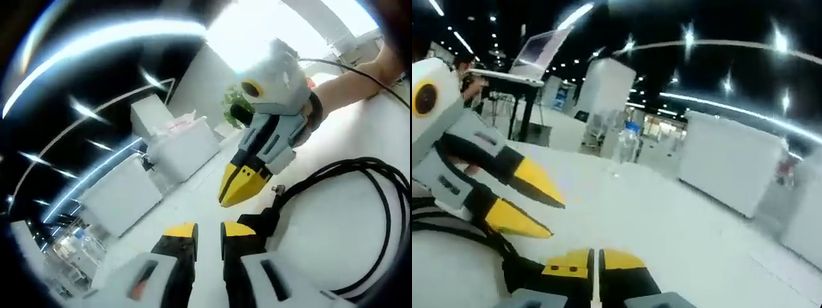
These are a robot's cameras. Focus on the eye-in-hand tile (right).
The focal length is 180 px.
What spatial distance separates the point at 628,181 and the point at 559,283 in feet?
1.361

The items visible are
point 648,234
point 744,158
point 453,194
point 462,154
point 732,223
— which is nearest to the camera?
point 453,194

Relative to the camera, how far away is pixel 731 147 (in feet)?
1.736

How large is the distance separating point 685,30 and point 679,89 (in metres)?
2.338

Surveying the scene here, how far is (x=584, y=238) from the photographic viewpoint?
187 mm

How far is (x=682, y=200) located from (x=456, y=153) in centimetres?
48.5

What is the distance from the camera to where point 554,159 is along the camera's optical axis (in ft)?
1.396

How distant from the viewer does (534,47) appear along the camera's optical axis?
0.642 metres

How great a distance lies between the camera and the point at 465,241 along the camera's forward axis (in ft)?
0.341

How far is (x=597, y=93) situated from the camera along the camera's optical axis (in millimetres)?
4486

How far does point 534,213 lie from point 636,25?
12.465 feet

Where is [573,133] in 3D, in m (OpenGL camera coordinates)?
(-0.494, 0.236, -2.057)

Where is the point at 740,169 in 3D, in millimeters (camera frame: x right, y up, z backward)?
(408, -45, -501)

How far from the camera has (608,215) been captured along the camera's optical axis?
10.26 inches

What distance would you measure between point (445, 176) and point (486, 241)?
0.226ft

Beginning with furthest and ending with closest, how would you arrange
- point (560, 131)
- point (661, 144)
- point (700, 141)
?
1. point (661, 144)
2. point (560, 131)
3. point (700, 141)

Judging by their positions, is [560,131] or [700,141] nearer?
[700,141]

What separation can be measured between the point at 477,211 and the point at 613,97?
15.980 ft

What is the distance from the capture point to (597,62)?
4600 millimetres

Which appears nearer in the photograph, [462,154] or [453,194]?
[453,194]

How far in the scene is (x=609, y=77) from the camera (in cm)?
454.9

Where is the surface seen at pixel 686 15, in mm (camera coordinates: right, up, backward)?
(1153, 2198, -2103)

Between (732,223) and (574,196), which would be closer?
(574,196)
